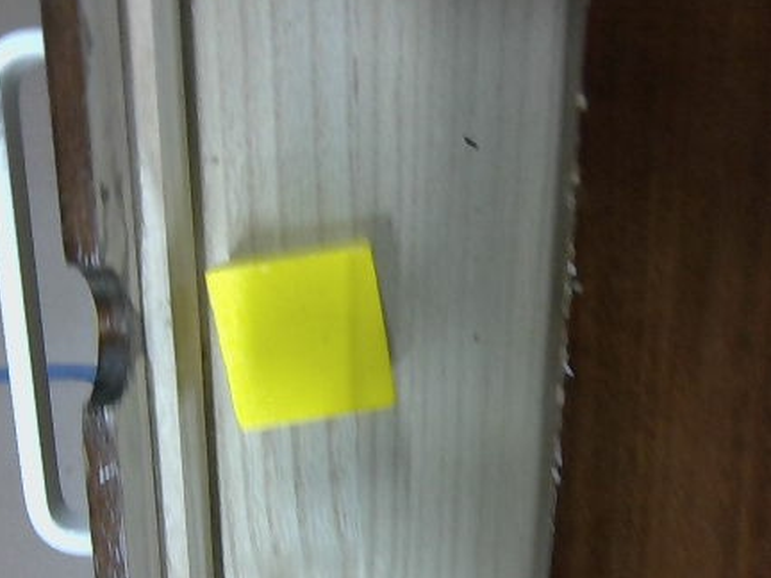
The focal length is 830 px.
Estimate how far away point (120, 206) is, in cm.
23.0
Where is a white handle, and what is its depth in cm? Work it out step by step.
Pixel: (16, 52)
Opposite edges: (6, 34), (55, 547)
Size in pixels = √((55 − 6)² + (547 − 34)²) = 515 px
Physical size ≈ 15.9 cm
Distance from the camera = focal length × physical size ÷ size in pixels = 830 × 15.9 ÷ 515 = 25.6 cm
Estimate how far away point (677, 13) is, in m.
0.198
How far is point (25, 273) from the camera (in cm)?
25.6
